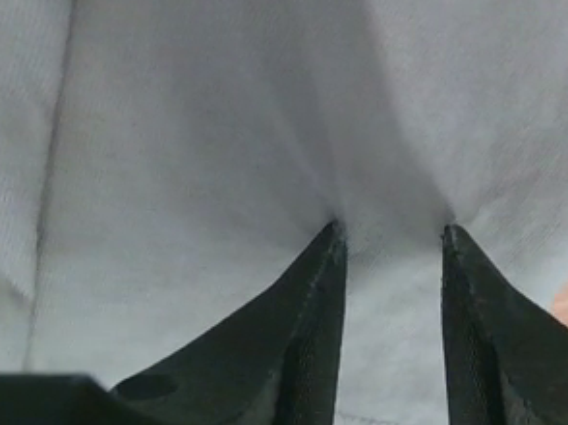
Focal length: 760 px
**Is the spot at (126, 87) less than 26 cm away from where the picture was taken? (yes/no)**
Yes

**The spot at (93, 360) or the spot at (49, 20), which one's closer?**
The spot at (49, 20)

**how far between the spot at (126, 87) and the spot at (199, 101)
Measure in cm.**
1.2 cm

